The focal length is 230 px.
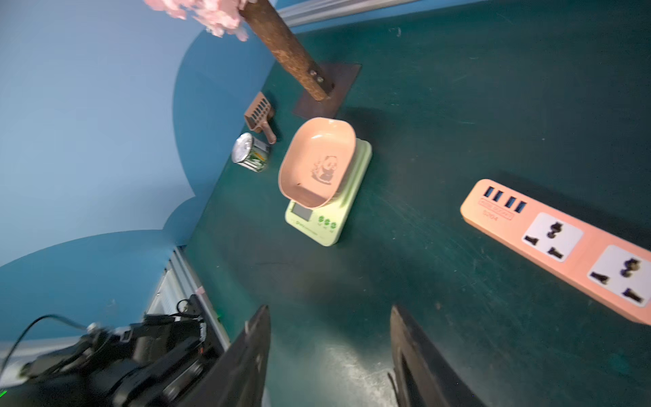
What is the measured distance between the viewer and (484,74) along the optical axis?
33.4 centimetres

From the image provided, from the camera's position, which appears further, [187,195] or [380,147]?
[187,195]

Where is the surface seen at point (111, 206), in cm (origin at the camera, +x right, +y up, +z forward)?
(-58.0, -3.7, 61.8)

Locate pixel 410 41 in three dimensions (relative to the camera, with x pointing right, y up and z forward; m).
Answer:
(0.162, 0.264, 0.432)

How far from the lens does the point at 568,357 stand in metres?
0.212

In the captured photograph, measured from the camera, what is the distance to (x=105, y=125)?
0.566 meters

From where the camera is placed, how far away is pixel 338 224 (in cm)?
38.3

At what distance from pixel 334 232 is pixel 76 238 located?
0.695 metres

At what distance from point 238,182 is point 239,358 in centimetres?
61.4

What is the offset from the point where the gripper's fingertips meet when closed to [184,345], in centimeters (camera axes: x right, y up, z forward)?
(-13.2, -8.3, 11.8)

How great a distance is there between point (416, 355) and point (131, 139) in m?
0.782

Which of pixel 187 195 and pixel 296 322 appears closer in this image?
pixel 296 322

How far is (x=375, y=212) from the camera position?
14.53 inches

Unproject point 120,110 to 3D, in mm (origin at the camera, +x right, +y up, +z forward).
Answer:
(-517, 192, 577)

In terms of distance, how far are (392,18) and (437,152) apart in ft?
1.047

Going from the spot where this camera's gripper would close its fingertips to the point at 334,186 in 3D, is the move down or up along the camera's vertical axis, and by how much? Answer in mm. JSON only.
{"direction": "up", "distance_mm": 59}

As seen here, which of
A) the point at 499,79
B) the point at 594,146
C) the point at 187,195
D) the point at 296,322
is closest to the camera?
the point at 594,146

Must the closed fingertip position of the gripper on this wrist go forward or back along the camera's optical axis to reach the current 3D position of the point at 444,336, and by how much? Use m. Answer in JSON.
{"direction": "forward", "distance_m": 0.174}

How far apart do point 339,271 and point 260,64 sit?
2.279 feet

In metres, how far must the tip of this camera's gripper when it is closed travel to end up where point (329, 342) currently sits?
0.301

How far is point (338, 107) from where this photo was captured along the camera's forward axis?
1.611 feet

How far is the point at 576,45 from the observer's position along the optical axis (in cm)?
28.0

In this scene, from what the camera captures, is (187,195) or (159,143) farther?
(187,195)

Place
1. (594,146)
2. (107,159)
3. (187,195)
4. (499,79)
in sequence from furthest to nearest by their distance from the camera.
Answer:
(187,195) → (107,159) → (499,79) → (594,146)

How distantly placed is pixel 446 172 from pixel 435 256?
111 millimetres

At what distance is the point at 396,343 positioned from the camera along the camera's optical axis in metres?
0.085

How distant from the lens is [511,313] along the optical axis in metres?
0.243
